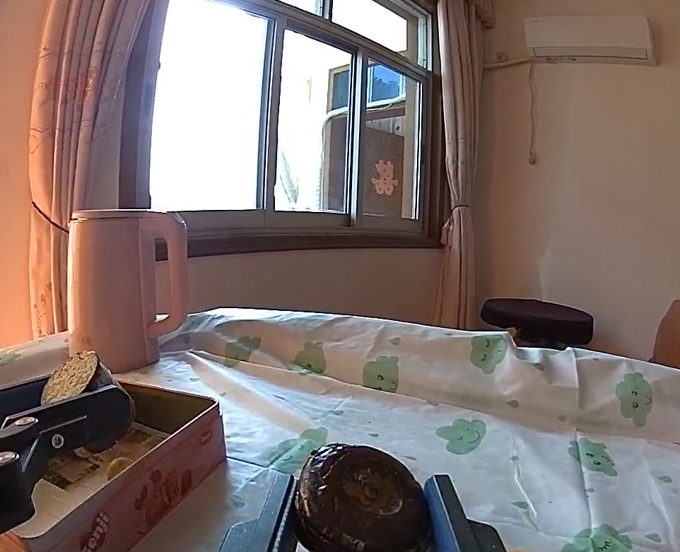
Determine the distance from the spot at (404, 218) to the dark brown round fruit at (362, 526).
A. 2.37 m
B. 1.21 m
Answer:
A. 2.37 m
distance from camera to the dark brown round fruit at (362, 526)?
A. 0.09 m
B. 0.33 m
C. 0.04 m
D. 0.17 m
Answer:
A. 0.09 m
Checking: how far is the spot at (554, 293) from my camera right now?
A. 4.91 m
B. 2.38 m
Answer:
B. 2.38 m
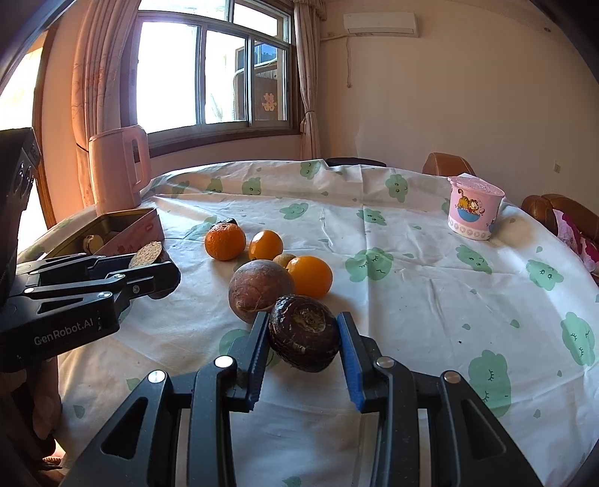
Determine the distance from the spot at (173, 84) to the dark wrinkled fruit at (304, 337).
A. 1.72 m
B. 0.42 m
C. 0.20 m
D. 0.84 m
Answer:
A. 1.72 m
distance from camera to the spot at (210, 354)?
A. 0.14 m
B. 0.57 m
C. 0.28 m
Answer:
A. 0.14 m
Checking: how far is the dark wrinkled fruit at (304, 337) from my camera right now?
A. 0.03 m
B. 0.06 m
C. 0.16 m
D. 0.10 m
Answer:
D. 0.10 m
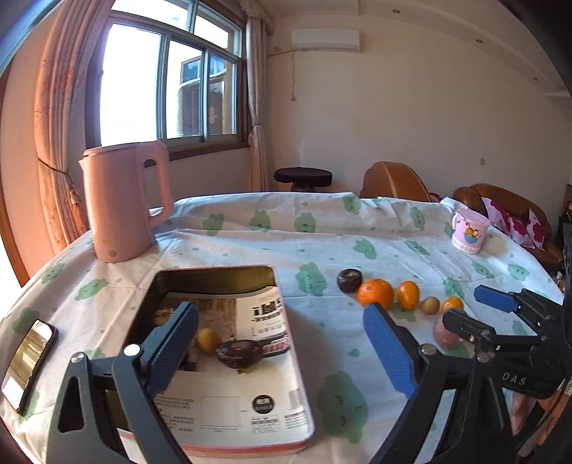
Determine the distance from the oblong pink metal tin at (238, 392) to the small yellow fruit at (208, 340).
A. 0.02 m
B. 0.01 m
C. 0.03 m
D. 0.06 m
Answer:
D. 0.06 m
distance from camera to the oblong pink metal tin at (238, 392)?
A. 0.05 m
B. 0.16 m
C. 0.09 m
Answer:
B. 0.16 m
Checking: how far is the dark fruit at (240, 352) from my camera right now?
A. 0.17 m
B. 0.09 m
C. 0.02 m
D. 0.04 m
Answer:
A. 0.17 m
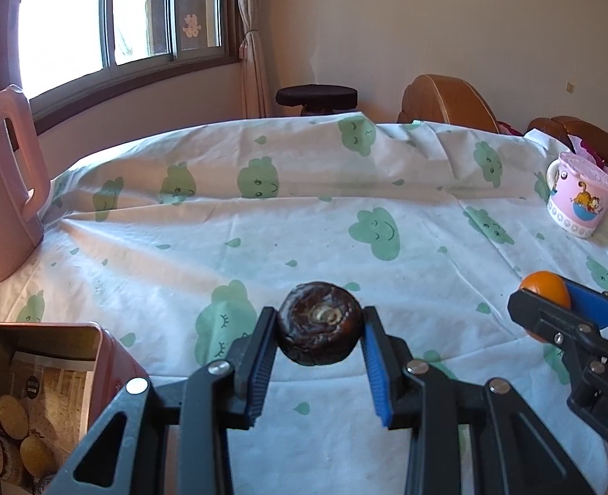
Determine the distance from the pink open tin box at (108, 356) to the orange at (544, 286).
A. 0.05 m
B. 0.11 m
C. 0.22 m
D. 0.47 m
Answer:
C. 0.22 m
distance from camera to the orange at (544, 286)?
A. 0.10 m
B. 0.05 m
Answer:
A. 0.10 m
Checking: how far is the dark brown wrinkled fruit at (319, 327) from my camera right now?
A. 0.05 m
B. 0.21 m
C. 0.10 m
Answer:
C. 0.10 m
